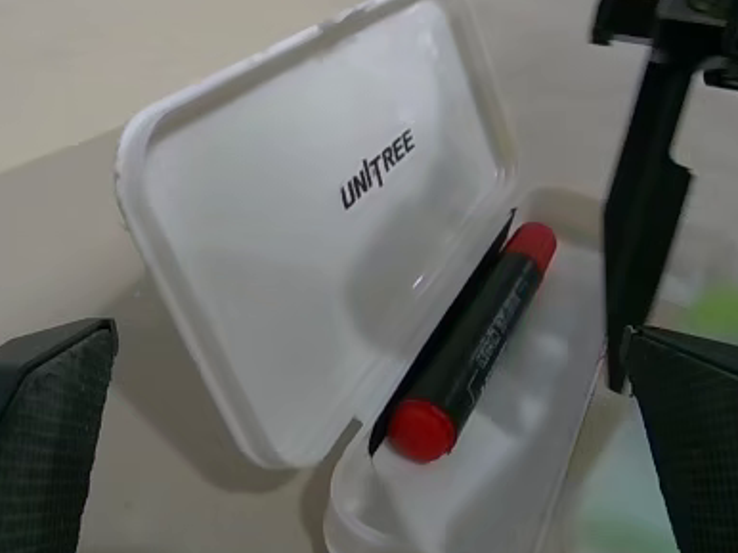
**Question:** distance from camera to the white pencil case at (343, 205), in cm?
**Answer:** 19.0 centimeters

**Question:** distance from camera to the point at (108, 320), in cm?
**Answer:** 10.1 centimeters

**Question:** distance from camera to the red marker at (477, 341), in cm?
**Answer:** 20.1 centimeters

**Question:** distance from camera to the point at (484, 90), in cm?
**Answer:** 26.1 centimeters

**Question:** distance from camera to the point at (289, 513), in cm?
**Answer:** 16.6 centimeters

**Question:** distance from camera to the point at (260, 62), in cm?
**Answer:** 16.7 centimeters

